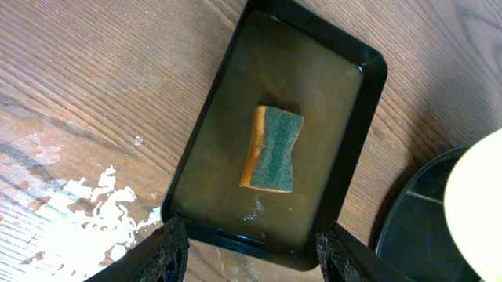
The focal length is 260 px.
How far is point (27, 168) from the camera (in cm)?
24.3
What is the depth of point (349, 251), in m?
0.067
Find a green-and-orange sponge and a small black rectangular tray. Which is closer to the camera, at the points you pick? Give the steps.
Green-and-orange sponge: at (272, 149), depth ≈ 27.7 cm
Small black rectangular tray: at (369, 86), depth ≈ 32.1 cm
Compare the depths: 27.7 < 32.1
Closer to the camera: green-and-orange sponge
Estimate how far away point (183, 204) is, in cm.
27.9
